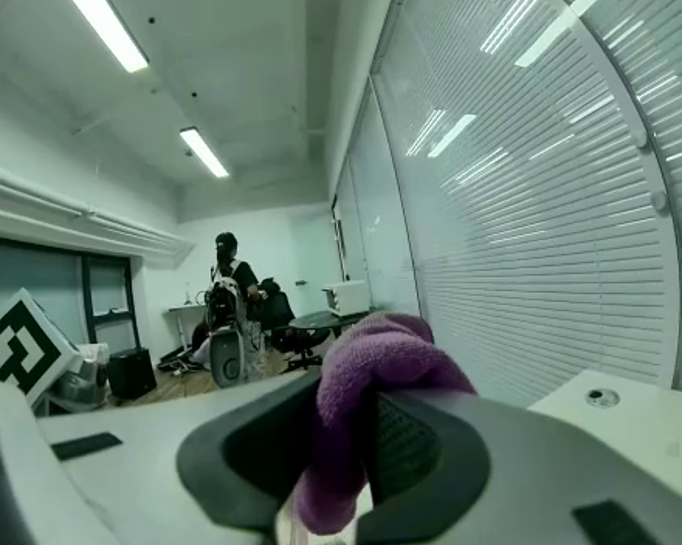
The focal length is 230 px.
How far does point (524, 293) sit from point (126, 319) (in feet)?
14.86

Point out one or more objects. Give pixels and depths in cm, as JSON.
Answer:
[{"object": "cloth", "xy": [363, 380], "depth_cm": 8.4}]

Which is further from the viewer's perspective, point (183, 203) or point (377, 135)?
point (183, 203)

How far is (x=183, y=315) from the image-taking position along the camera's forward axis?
382.1 centimetres

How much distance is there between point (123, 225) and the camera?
221.2 centimetres

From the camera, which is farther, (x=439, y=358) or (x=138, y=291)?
(x=138, y=291)

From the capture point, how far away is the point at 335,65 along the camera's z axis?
6.625 ft

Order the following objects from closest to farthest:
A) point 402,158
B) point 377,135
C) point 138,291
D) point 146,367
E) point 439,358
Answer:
point 439,358, point 402,158, point 377,135, point 146,367, point 138,291

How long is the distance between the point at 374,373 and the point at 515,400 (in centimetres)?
86.1

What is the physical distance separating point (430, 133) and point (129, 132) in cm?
372.0

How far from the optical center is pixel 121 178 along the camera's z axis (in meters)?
2.46

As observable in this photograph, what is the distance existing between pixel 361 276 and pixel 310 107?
8.255 feet

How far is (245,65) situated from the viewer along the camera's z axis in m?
1.96

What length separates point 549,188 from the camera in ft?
1.42

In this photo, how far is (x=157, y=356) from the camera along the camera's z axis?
3097mm

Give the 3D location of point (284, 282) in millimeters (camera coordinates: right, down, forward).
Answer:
(-1041, 194, 4247)

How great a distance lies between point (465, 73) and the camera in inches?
22.37

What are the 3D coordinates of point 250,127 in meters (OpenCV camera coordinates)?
(-1.389, -2.205, 3.055)
